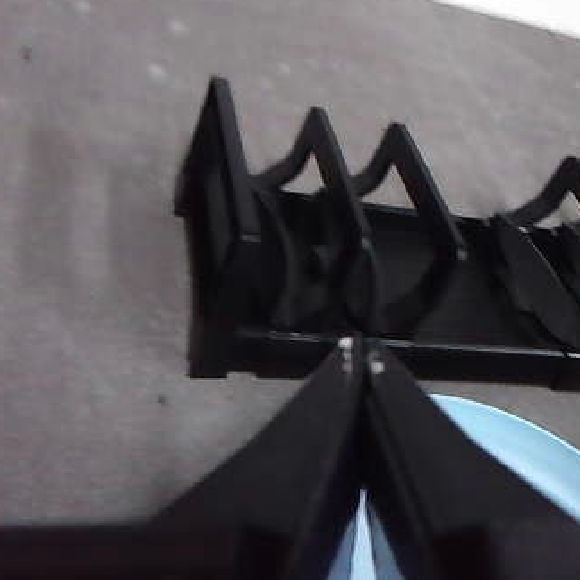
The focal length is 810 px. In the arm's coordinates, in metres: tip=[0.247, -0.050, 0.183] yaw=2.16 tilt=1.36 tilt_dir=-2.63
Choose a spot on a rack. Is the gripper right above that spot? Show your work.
Rack: pixel (527, 283)
Spot straight below the gripper: below the image
Error right in the image: about 0.152 m
Error up in the image: about 0.262 m
Image right, in the arm's axes = (cos(yaw), sin(yaw)) = (cos(2.16), sin(2.16)) = (-0.556, 0.831)
Image up, in the arm's axes = (-sin(yaw), cos(yaw)) = (-0.831, -0.556)
Move = error right * image right + error up * image up = 0.152 * (-0.556, 0.831) + 0.262 * (-0.831, -0.556) = (-0.302, -0.019) m
Target = tip + move = (0.247, -0.050) + (-0.302, -0.019) = (-0.055, -0.069) m
Distance to move = sqrt((-0.302)^2 + (-0.019)^2) = 0.303 m
Lined up (within 0.02 m)? 0.303 >= 0.02, so no
